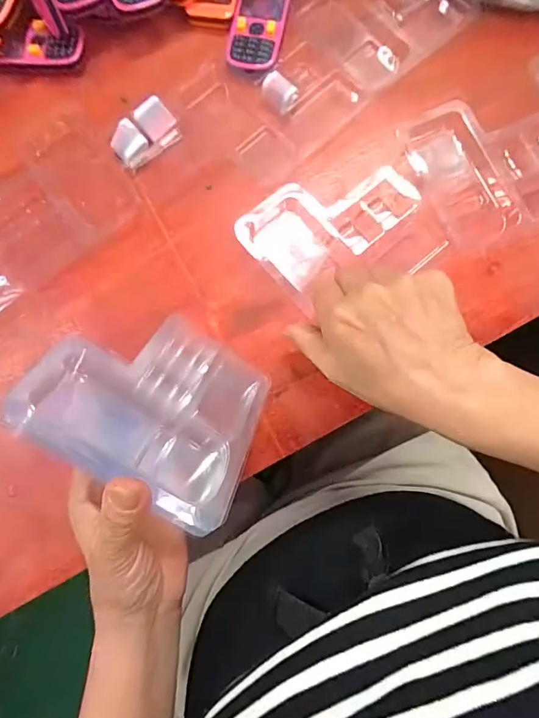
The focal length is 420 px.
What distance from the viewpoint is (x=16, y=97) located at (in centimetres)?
36.3

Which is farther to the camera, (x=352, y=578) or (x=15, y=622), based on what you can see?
(x=15, y=622)

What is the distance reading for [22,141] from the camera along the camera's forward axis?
0.356m

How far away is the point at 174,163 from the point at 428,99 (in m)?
0.221

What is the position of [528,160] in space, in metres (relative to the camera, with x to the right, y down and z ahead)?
(0.207, -0.158, 0.336)

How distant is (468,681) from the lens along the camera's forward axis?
0.179m

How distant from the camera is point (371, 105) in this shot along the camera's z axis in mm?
354

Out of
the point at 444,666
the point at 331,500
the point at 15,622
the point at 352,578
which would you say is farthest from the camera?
the point at 15,622

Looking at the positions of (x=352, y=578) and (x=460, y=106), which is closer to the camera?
(x=352, y=578)

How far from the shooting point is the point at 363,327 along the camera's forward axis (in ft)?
0.766

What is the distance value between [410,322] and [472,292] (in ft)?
0.442

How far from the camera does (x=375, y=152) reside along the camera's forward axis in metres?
0.353

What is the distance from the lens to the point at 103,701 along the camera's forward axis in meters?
0.240

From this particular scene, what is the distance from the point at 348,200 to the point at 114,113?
0.216m

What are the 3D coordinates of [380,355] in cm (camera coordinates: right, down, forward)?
(6.1, -0.2, 23.4)

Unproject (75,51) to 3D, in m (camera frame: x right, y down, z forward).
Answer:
(-0.168, -0.267, 0.366)

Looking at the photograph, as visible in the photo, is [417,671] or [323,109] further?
[323,109]

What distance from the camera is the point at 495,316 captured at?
1.089 ft

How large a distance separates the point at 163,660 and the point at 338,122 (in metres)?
0.415

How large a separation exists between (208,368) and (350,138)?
0.755 ft

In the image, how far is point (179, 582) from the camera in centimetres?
26.7

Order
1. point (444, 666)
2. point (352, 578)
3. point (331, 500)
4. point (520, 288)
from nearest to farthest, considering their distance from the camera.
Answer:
point (444, 666) → point (352, 578) → point (520, 288) → point (331, 500)

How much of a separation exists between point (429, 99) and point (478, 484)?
360mm
